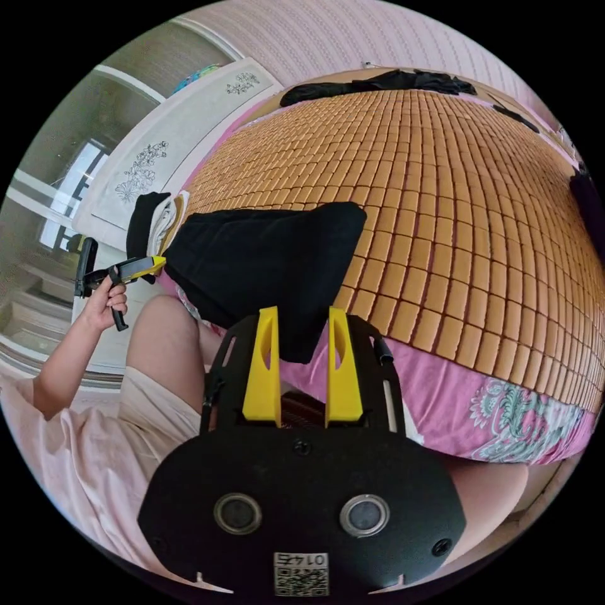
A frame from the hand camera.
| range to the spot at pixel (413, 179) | 211 millimeters |
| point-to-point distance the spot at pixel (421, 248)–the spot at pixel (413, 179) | 140 millimeters |
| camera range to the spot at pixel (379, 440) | 44 millimeters |
